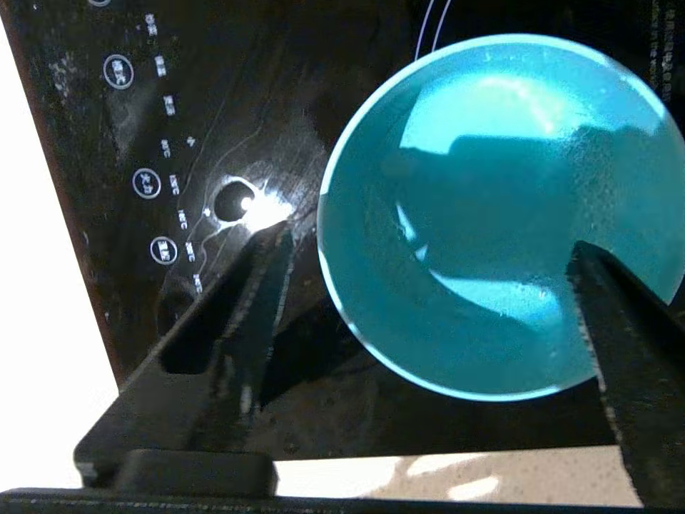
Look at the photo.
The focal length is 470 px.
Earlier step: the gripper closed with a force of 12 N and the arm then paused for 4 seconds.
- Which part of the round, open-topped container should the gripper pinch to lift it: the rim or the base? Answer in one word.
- Rim
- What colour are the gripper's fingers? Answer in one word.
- Black
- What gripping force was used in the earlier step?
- The gripper closed with a force of 12 N.
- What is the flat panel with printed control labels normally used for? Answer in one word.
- Cooking
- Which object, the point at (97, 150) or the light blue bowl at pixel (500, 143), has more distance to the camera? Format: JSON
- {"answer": "point at (97, 150)"}
